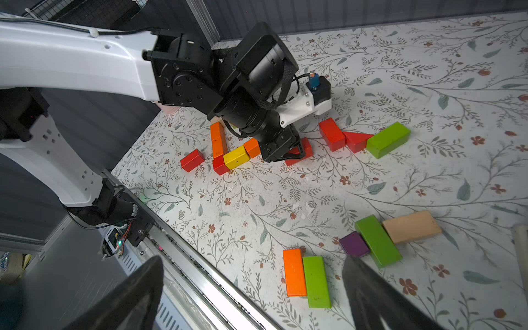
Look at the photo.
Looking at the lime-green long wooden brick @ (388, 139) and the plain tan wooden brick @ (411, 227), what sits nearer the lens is the plain tan wooden brick.
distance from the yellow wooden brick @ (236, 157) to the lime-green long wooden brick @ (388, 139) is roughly 12.0 inches
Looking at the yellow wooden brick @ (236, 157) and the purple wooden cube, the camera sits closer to the purple wooden cube.
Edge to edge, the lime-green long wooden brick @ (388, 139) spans 1.4 inches.
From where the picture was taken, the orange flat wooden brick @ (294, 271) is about 11.2 inches away.
